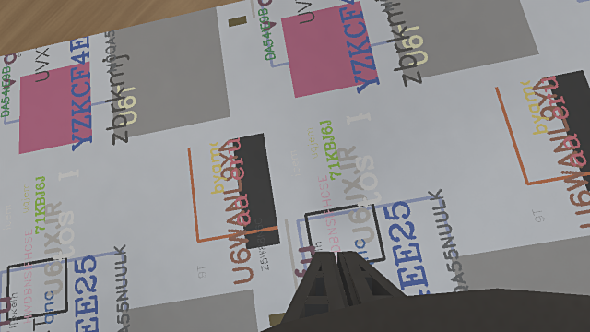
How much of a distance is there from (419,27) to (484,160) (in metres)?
0.06

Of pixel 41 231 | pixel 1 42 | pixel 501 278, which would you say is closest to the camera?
pixel 501 278

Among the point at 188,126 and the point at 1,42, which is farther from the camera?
the point at 1,42

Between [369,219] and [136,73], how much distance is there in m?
0.12

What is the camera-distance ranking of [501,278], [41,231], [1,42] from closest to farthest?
[501,278] → [41,231] → [1,42]

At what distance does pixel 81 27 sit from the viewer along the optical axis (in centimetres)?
15.8

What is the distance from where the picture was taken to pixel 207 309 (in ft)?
0.41

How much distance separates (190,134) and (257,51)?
0.05 metres

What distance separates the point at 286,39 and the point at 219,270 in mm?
99

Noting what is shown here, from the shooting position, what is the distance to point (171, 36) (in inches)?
5.93

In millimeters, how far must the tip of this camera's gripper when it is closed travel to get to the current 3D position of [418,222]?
39

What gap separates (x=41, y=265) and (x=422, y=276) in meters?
0.15

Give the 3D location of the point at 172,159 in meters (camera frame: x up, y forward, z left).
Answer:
(0.003, 0.139, 0.050)

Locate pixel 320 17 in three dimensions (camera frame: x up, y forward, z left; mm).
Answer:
(64, 144, -11)

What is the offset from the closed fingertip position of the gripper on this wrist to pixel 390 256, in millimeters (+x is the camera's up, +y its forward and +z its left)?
(0, 17, -22)

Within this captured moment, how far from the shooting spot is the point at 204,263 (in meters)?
0.13

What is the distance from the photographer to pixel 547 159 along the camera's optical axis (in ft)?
0.40

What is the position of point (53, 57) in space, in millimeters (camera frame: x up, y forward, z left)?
(50, 156, 112)

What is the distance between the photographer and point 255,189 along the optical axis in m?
0.13

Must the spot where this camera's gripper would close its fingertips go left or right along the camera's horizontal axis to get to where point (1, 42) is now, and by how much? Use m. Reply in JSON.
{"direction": "left", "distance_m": 0.154}

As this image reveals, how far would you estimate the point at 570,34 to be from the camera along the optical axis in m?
0.13

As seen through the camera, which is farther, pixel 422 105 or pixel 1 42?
pixel 1 42

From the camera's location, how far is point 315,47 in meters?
0.14

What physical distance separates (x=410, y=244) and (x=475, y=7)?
0.10m

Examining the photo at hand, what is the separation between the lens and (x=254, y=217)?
0.13 metres
